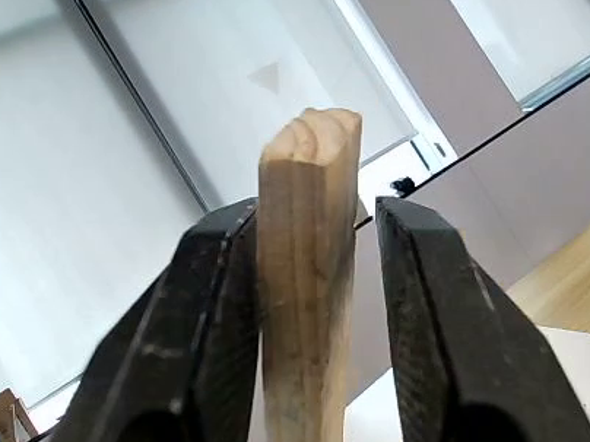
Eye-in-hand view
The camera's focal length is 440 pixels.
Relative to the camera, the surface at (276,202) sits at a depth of 8 cm.
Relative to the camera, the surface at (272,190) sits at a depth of 8 cm.
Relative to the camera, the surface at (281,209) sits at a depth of 8 cm.
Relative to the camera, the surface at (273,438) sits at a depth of 10 cm.
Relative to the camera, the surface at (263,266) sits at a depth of 8 cm.
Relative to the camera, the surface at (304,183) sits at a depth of 8 cm.
